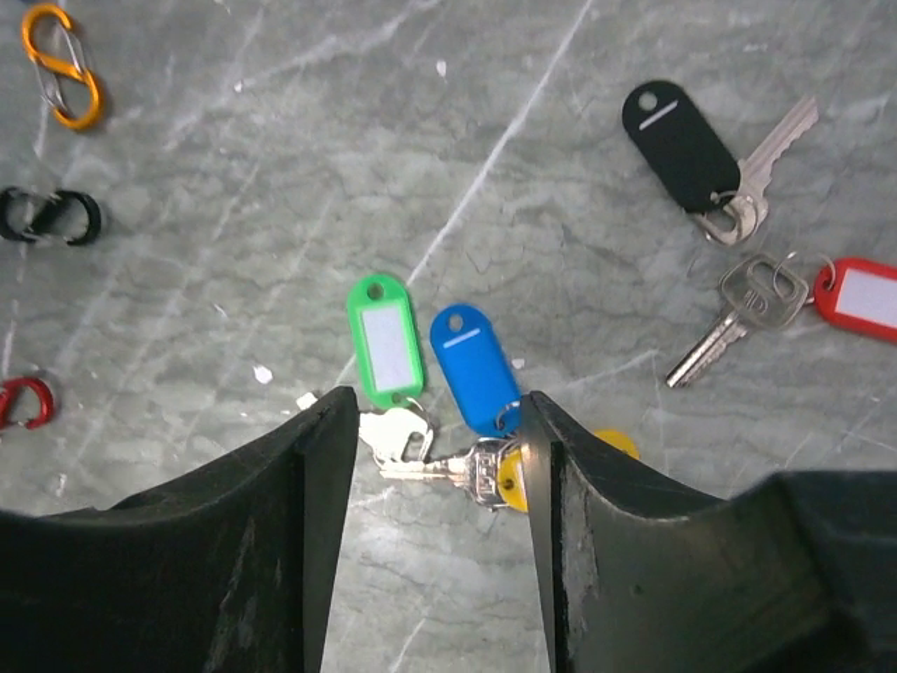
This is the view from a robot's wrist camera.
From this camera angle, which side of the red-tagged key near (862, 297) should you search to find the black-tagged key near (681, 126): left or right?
Left

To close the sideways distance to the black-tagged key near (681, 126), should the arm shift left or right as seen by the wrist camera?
Right

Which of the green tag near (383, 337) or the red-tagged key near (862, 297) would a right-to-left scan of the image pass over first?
The red-tagged key

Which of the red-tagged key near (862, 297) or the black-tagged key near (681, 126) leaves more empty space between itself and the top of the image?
The red-tagged key

